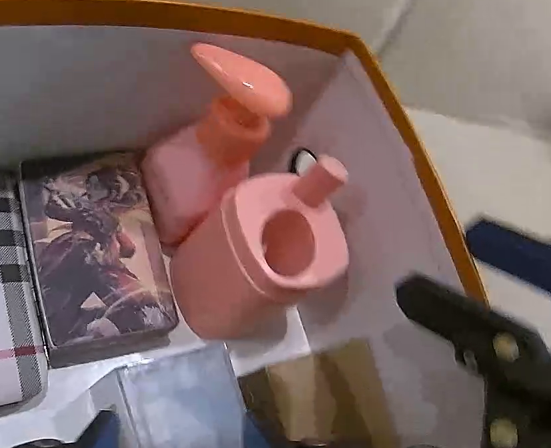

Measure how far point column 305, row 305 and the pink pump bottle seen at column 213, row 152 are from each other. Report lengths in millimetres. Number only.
101
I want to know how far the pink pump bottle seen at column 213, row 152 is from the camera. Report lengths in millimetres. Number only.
200
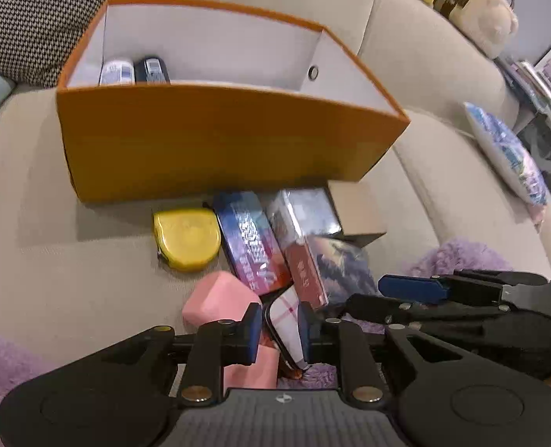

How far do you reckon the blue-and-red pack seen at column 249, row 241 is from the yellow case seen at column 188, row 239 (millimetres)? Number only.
51
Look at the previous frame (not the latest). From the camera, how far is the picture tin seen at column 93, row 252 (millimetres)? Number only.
196
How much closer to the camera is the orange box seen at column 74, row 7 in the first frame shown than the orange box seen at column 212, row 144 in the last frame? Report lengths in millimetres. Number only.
68
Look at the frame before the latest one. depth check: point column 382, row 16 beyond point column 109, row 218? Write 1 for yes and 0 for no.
1
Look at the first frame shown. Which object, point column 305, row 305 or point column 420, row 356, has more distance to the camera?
point column 305, row 305
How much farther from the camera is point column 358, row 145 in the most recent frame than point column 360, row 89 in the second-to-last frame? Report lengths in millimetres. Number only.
47
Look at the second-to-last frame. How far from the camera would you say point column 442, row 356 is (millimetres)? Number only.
192
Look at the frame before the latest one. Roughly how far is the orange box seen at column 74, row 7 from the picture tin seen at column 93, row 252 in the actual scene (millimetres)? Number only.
102
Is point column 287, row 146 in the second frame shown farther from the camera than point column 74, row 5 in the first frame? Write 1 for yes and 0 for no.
1
